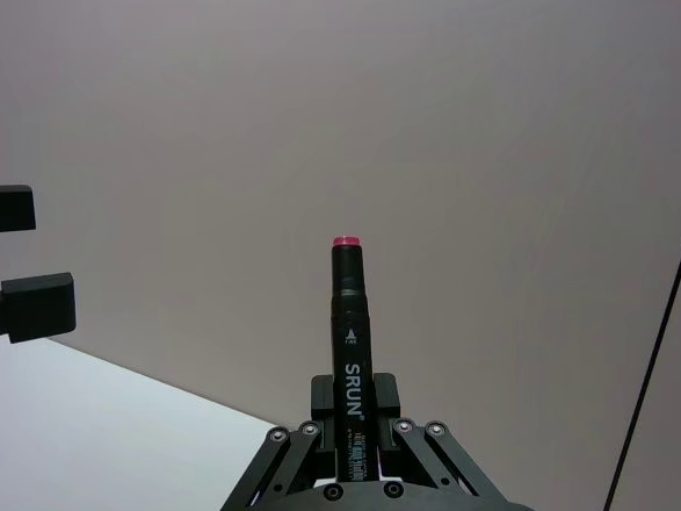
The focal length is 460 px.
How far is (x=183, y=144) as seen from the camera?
52.4cm

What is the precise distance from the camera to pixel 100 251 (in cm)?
60.5

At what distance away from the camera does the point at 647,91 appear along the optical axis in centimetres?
34.5

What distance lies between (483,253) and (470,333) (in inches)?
3.02

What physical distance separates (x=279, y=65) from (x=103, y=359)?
1.514 feet

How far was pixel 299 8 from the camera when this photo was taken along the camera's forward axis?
44.5 centimetres

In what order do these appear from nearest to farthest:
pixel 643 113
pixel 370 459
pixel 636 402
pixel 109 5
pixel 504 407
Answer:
pixel 370 459 < pixel 643 113 < pixel 636 402 < pixel 504 407 < pixel 109 5

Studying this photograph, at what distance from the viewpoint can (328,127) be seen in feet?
1.482

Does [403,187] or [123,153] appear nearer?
[403,187]

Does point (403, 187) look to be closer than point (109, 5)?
Yes

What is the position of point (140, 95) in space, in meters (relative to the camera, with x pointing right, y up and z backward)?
(-0.237, 0.189, -0.538)

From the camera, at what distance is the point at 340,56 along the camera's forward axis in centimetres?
43.7

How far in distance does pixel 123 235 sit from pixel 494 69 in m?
0.474

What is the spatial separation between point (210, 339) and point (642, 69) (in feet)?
1.651

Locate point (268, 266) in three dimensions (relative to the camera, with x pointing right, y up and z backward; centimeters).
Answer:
(-7.9, -1.2, -50.4)

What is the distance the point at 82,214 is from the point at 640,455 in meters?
0.679

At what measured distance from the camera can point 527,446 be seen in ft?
1.383

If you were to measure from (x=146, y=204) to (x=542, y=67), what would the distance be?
0.455 meters

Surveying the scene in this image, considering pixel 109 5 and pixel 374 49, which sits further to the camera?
pixel 109 5

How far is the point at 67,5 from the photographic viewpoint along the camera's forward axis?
0.562 m

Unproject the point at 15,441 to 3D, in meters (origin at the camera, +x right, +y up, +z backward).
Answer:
(-0.324, -0.186, -0.453)

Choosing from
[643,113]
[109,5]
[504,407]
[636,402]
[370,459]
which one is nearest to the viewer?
[370,459]

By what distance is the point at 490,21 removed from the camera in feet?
1.251
